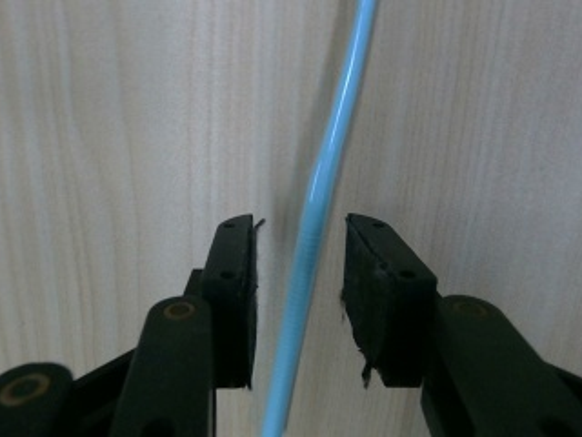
Which is closer to where the photo was taken from, the spot at pixel <313, 270> or the spot at pixel <361, 319>?

spot at pixel <361, 319>

how far away is the thin blue handle seen at <322, 195> from the camera in this shot
Give it in cm. Digits only.

12.7

How far are the spot at pixel <195, 250> and the thin blue handle seen at <322, 195> from each other, in cm? Digits only.

4.8

Less than 7.5 centimeters from the camera: is that where the spot at pixel <195, 250> is? Return a boolean.

false

I'm wondering how far the spot at pixel <313, 270> is from the spot at pixel <55, 168>. Give it in cm. Digits only.

9.6

Along the viewing direction, how far away is the spot at pixel <55, 168>, in cm? Digits only.

13.2

